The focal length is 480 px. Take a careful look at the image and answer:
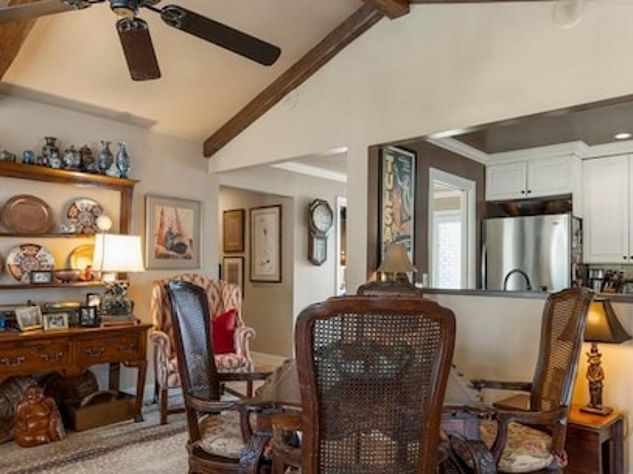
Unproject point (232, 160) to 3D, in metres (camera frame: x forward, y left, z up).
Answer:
(4.96, 0.84, 0.77)

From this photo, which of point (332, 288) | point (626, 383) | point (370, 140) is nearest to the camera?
point (626, 383)

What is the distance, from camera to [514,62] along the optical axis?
2.89 metres

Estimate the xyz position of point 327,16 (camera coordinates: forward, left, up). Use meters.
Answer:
(3.71, -0.09, 1.68)

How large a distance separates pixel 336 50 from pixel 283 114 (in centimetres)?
76

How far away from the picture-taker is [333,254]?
6.35 metres

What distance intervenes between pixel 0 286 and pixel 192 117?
7.04 ft

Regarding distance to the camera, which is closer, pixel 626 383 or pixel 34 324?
pixel 626 383

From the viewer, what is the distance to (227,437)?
2.02 metres

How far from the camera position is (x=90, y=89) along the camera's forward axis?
159 inches

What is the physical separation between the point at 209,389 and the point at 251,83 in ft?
9.77

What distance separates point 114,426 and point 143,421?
22 cm

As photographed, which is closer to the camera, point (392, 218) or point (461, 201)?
point (392, 218)

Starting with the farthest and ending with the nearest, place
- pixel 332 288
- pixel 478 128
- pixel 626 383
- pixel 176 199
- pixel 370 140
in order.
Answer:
pixel 332 288 > pixel 176 199 > pixel 370 140 > pixel 478 128 > pixel 626 383

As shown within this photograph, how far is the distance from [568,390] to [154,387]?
3.89 metres

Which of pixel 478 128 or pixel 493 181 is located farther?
pixel 493 181

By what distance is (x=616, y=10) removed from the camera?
2482 millimetres

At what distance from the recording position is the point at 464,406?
1.63m

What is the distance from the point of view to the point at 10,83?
12.5 feet

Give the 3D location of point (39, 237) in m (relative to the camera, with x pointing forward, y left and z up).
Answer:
(4.03, 2.23, -0.01)

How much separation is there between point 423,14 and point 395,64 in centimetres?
37

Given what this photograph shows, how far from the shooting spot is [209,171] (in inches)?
205

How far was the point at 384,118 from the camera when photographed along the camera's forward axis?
3566 mm
